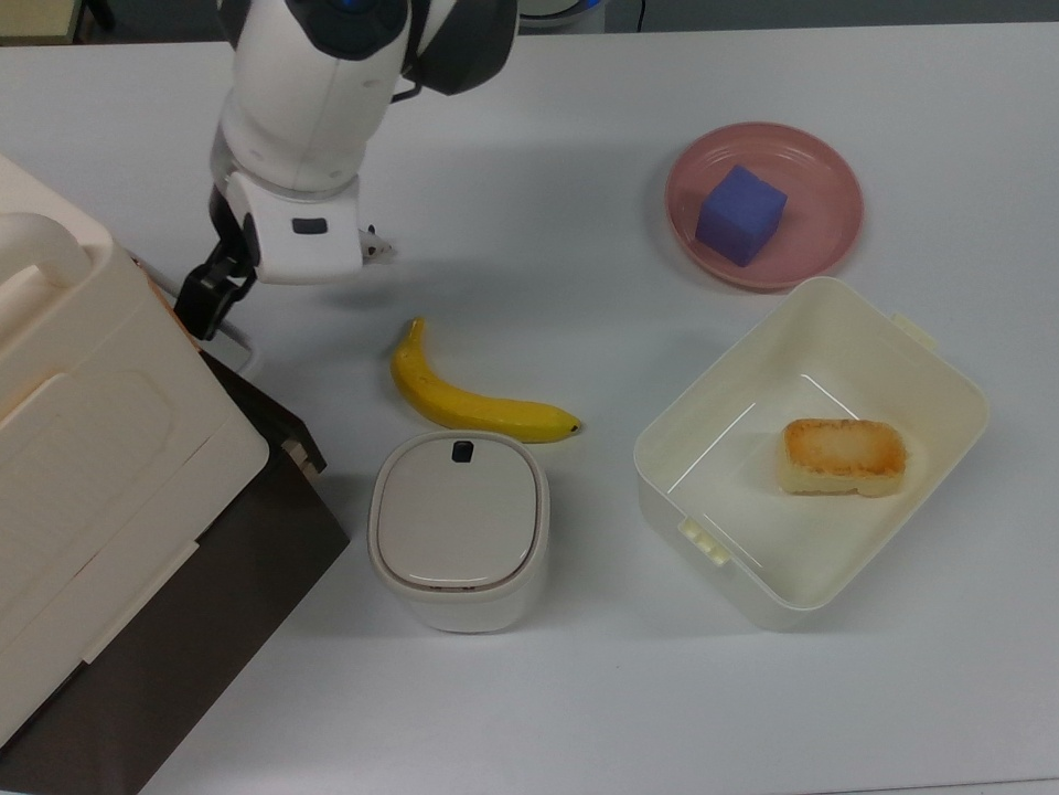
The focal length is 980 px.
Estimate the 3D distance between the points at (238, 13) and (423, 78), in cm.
12.3
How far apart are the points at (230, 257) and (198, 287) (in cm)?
3.1
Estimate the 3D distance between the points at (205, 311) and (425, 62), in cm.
23.6
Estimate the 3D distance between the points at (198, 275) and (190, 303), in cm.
2.6
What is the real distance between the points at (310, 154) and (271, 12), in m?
0.088
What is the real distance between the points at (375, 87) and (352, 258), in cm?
12.8
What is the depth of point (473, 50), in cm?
62.4
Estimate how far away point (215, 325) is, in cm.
74.7
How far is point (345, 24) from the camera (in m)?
0.514
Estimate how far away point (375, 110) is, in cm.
56.4
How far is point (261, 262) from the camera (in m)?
0.606
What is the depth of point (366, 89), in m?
0.539
